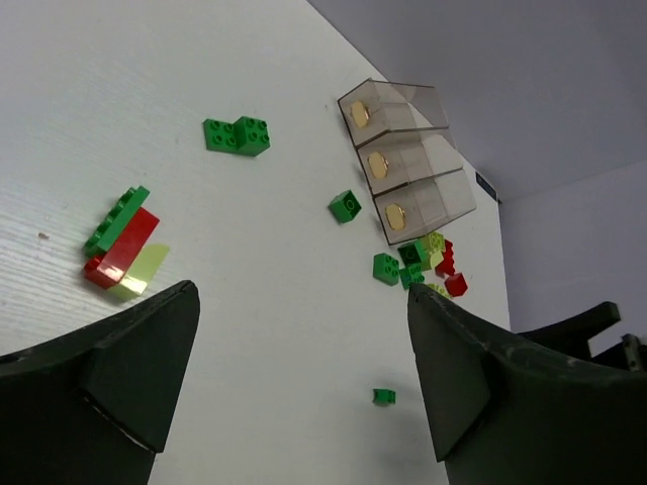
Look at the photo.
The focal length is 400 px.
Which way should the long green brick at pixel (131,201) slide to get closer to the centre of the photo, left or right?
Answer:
right
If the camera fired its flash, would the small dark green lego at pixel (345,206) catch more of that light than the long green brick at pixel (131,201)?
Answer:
no
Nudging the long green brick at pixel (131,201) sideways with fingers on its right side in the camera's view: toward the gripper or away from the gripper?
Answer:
away from the gripper
